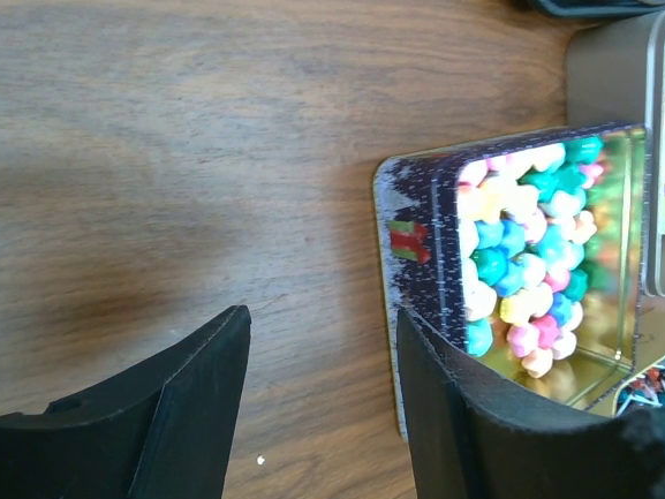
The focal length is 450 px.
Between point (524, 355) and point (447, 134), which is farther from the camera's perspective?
point (524, 355)

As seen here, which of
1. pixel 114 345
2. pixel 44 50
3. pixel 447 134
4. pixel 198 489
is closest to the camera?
pixel 198 489

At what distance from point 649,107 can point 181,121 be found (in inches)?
10.37

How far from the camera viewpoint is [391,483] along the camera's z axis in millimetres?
270

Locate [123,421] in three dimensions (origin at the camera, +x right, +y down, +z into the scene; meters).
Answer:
(-0.029, 0.024, 0.064)

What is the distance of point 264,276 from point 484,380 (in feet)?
0.429

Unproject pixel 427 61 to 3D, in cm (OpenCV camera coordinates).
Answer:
(4.9, -9.8, 23.0)

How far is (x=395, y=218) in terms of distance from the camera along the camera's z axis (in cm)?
21.5

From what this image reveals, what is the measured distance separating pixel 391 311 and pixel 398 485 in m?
0.117

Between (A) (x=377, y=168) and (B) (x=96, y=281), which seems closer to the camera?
(B) (x=96, y=281)

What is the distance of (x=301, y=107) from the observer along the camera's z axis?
19.8 centimetres

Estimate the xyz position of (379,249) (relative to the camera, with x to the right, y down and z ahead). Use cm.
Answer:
(2.5, 0.0, 23.4)

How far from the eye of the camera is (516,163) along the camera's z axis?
0.256 meters

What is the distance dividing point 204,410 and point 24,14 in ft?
0.448

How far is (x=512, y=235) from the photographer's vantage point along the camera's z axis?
26.3cm

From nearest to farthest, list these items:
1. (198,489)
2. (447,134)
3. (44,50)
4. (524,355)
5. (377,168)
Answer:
1. (198,489)
2. (44,50)
3. (377,168)
4. (447,134)
5. (524,355)

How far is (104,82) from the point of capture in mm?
157

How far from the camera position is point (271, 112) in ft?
0.626

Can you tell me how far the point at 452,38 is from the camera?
23.7 cm

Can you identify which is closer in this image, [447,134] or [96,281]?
[96,281]

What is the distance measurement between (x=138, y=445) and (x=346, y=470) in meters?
0.206

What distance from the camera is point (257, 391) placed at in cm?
21.1

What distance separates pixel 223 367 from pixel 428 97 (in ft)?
0.592
